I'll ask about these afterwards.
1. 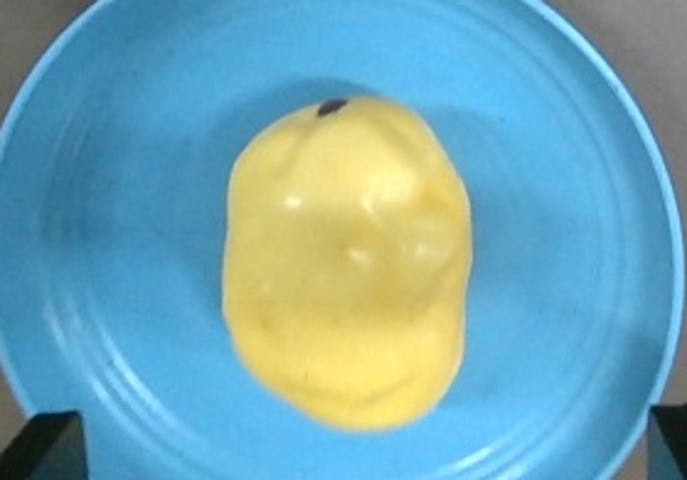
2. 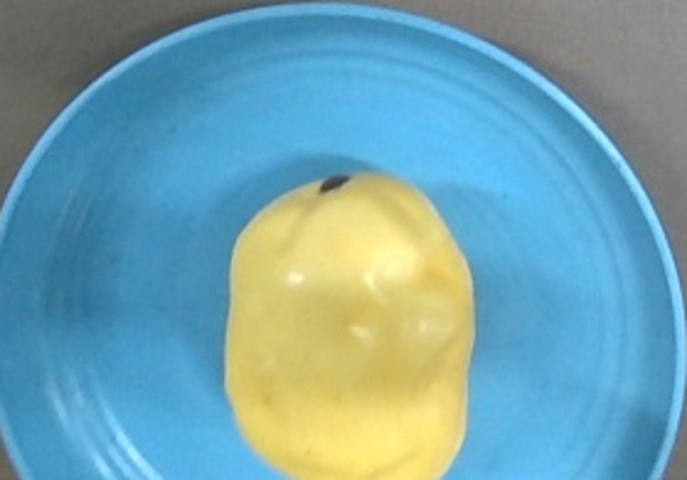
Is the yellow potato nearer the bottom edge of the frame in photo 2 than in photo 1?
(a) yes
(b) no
a
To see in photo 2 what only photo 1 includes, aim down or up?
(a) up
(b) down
b
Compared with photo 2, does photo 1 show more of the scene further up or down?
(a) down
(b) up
a
